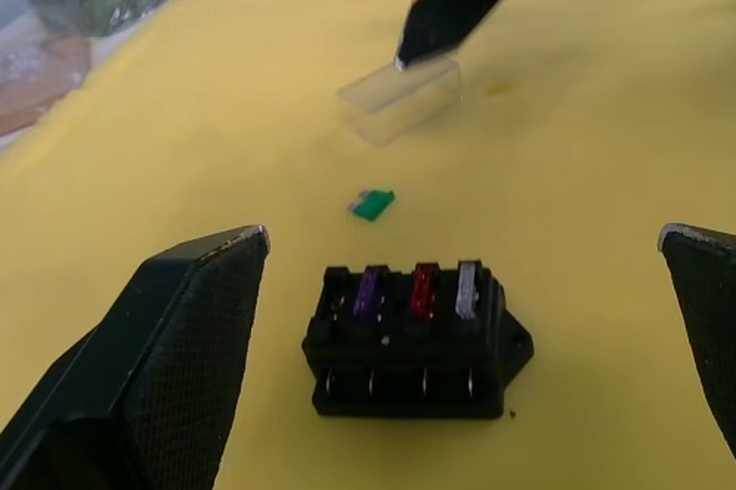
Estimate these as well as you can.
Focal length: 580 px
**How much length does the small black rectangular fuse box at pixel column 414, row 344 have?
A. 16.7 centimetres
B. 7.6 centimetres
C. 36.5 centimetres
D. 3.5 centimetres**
B. 7.6 centimetres

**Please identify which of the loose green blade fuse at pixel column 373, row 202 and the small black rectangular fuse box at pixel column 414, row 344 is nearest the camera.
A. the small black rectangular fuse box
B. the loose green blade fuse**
A. the small black rectangular fuse box

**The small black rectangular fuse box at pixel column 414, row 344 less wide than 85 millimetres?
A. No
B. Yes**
B. Yes

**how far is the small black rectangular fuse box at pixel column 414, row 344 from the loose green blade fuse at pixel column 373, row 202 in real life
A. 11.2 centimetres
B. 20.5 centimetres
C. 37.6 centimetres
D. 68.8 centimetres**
A. 11.2 centimetres

